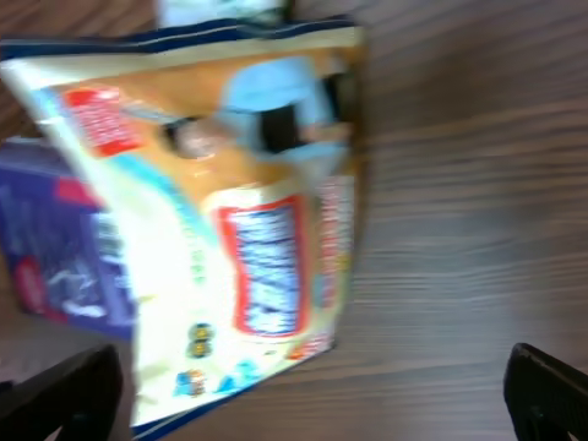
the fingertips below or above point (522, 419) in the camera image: Above.
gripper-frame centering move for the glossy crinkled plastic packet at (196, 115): 4.3 cm left; 4.5 cm up.
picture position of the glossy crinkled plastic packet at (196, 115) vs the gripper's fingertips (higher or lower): Higher.
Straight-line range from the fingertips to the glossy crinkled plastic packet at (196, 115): 9.9 cm.
